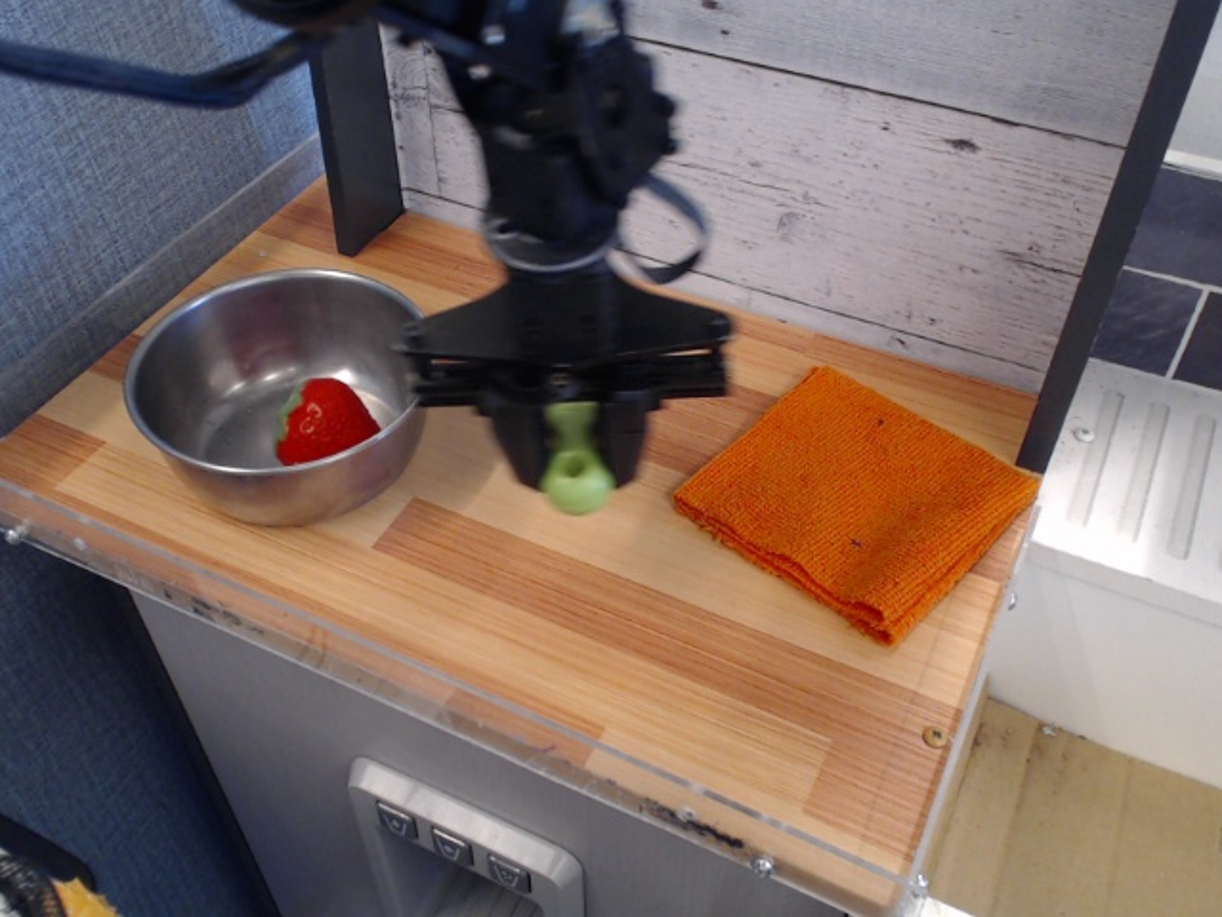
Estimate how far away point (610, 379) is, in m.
0.37
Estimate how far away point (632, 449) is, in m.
0.38
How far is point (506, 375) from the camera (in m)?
0.37
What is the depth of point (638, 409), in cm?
36.7
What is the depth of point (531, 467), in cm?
39.1
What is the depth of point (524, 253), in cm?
31.4
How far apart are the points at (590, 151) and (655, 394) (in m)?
0.11
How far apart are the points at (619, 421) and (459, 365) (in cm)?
5.5
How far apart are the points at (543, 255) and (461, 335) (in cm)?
5.7
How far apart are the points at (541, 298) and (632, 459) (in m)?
0.08
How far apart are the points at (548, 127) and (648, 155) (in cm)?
3.1
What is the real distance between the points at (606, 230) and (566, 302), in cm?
2.7
